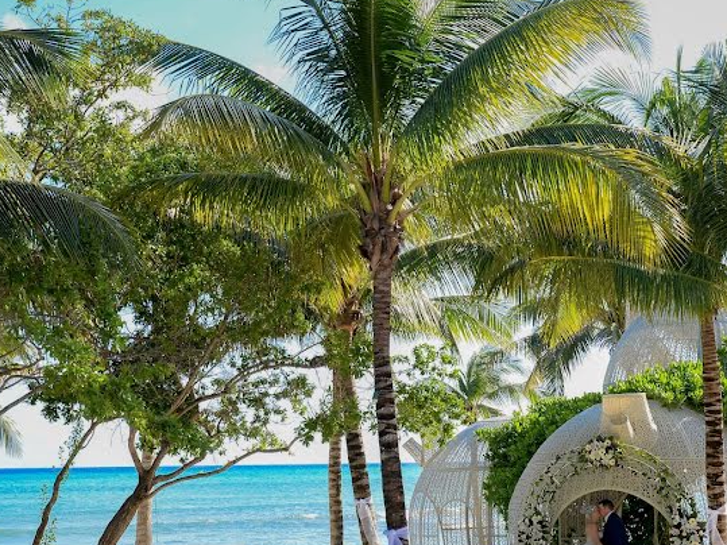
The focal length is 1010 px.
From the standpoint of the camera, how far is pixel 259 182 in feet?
31.9

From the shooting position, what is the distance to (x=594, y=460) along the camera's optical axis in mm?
13546

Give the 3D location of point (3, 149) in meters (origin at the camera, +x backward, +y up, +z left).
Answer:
(-7.12, 0.88, 2.56)

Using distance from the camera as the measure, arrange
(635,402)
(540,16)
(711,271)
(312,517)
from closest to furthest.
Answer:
(540,16), (711,271), (635,402), (312,517)

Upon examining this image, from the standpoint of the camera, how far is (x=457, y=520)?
1750 cm

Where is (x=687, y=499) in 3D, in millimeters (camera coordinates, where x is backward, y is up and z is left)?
(-13104, -2916, -4148)

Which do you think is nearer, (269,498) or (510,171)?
(510,171)

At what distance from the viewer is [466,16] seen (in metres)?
9.45

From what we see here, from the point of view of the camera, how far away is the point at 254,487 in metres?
75.8

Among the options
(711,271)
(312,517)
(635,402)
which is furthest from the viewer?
(312,517)

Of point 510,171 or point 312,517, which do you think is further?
point 312,517

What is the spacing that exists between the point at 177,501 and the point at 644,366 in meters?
51.7

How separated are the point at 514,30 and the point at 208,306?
446 centimetres

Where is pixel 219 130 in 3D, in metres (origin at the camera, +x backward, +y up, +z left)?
(-9.21, 1.30, 1.32)

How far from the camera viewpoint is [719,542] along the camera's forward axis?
1107 cm

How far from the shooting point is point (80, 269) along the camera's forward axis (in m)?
9.48

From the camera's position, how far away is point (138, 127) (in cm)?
1237

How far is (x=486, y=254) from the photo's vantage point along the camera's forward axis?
1395cm

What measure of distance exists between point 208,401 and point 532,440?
622 centimetres

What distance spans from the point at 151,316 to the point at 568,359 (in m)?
20.9

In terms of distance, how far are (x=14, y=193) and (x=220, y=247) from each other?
2656 mm

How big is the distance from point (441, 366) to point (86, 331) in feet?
13.4

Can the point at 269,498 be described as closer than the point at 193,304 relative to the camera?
No
